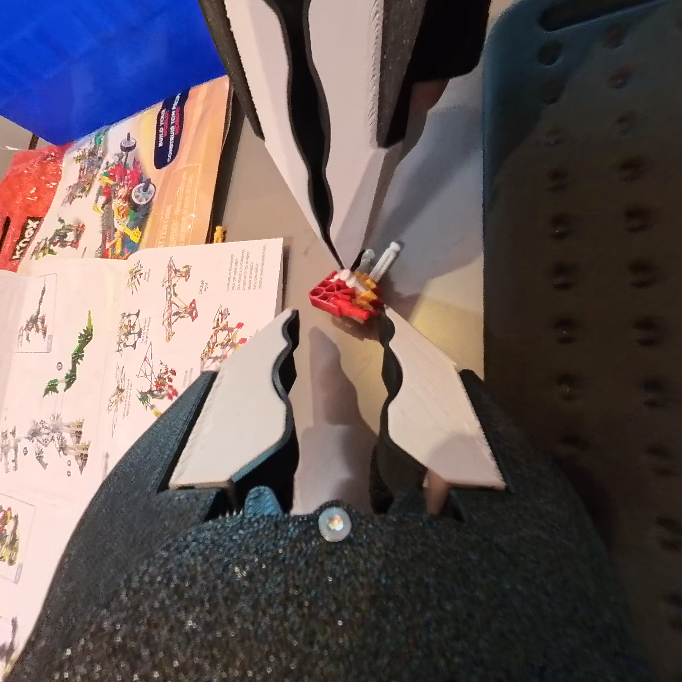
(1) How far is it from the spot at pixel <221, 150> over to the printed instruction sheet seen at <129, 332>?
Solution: 14.8 cm
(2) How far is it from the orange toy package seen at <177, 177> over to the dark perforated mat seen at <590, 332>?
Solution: 27.2 cm
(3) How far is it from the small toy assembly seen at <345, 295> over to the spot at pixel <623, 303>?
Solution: 10.8 cm
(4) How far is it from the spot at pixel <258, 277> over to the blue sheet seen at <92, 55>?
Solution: 24.8 cm
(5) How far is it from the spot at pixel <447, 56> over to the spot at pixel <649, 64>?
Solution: 10.3 cm
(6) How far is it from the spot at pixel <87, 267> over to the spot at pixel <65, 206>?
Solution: 12.6 cm
